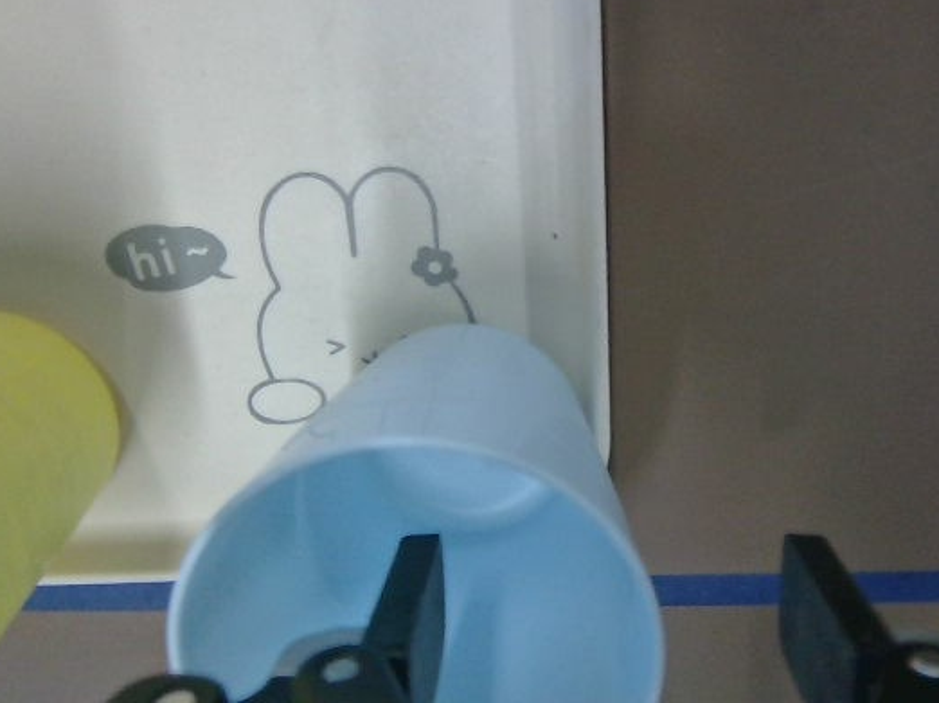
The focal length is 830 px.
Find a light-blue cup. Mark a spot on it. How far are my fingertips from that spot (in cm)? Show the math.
Where the fingertips would meet: pixel (623, 574), depth ≈ 16.0 cm
Light-blue cup: pixel (518, 561), depth ≈ 19.5 cm
Forward = object depth - fingertip depth = 19.5 - 16.0 = 3.5 cm
Right of the fingertips ≈ -2.2 cm
Down from the fingertips ≈ 1.0 cm
Total distance = √(forward² + right² + down²) = √(3.5² + (-2.2)² + 1.0²) = 4.3 cm
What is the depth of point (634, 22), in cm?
18.5
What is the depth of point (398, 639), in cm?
11.4
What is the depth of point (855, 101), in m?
0.19
